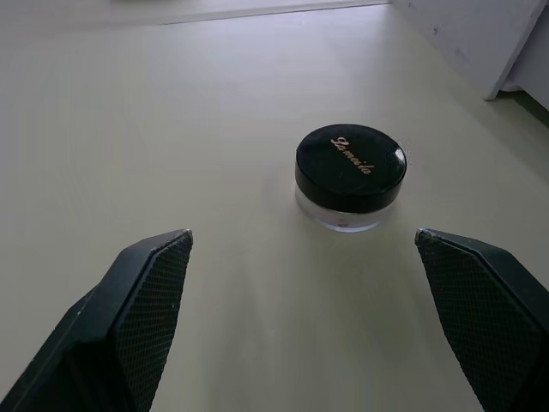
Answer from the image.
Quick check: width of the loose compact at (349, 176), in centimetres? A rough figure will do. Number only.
5
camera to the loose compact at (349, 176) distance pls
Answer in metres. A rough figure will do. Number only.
0.15
